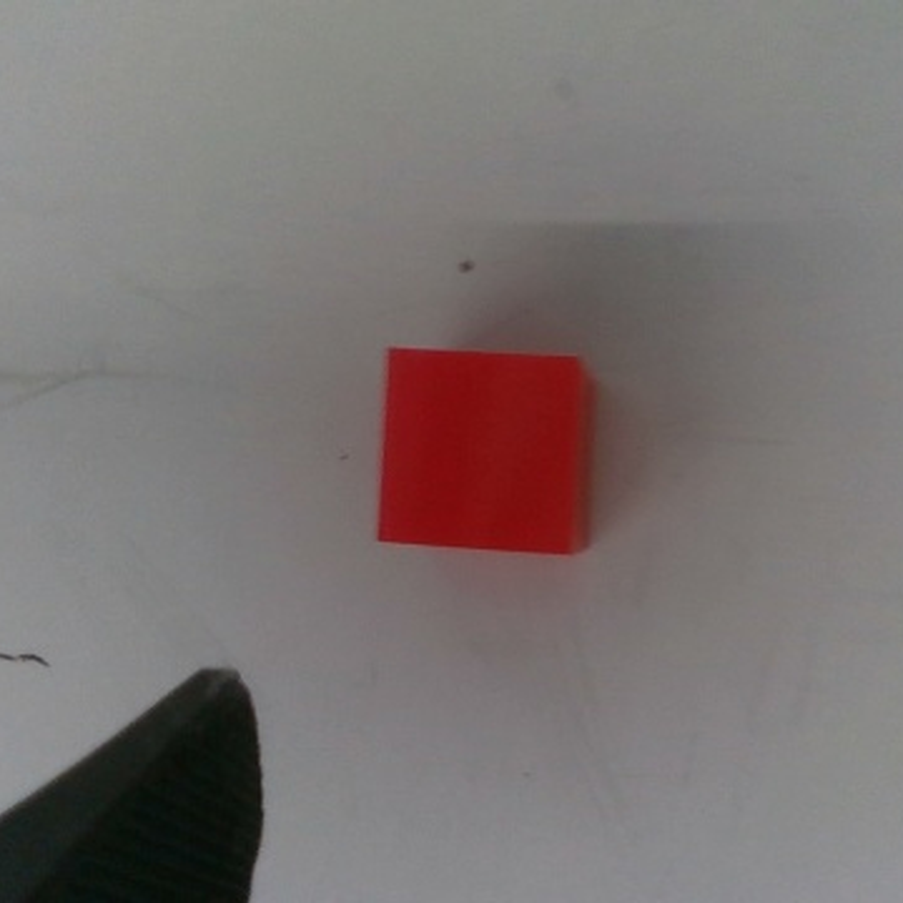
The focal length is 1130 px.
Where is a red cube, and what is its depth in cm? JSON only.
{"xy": [482, 455], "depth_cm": 28.4}
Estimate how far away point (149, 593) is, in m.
0.341
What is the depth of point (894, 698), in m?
0.314
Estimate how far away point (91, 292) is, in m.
0.346
